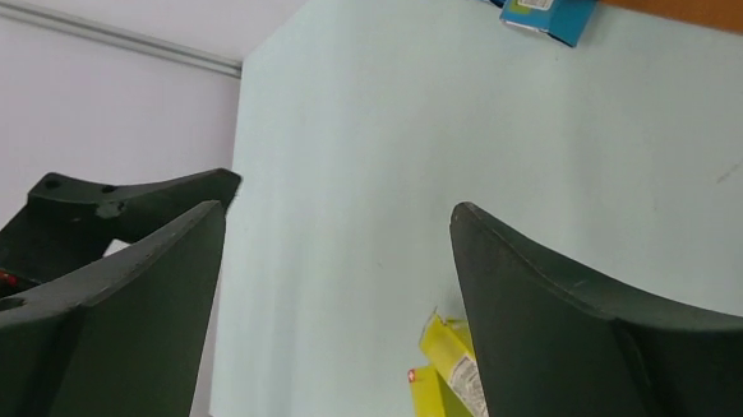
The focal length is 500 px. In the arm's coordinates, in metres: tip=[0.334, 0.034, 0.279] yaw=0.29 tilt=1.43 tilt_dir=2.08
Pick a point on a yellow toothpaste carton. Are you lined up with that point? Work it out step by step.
Yellow toothpaste carton: pixel (447, 347)
Going straight down, the gripper lands at: (727, 283)
Gap right in the image ~ -0.194 m
Gap up in the image ~ -0.025 m
Image right, in the arm's axes = (cos(yaw), sin(yaw)) = (cos(0.29), sin(0.29)) = (0.958, 0.286)
Image up, in the arm's axes = (-sin(yaw), cos(yaw)) = (-0.286, 0.958)
Move = gap right * image right + gap up * image up = -0.194 * (0.958, 0.286) + (-0.025) * (-0.286, 0.958) = (-0.179, -0.079) m
Target = tip + move = (0.334, 0.034) + (-0.179, -0.079) = (0.155, -0.045) m
Length of the move = sqrt((-0.179)**2 + (-0.079)**2) = 0.196 m
Lined up (within 0.02 m)? 0.196 >= 0.02, so no
